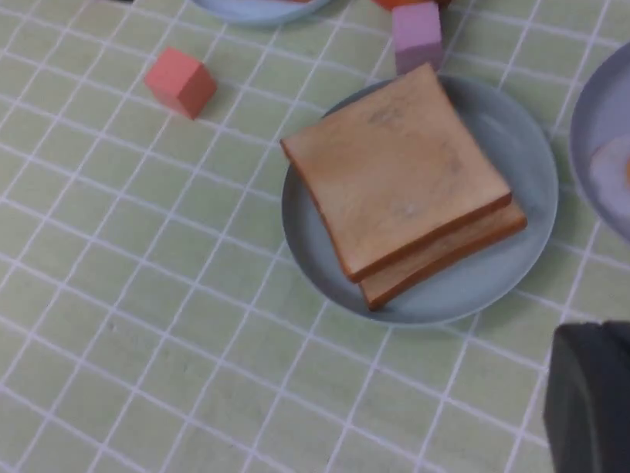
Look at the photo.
How far should the jaws open to grab the top toast near x=400, y=176?
=> 11.0cm
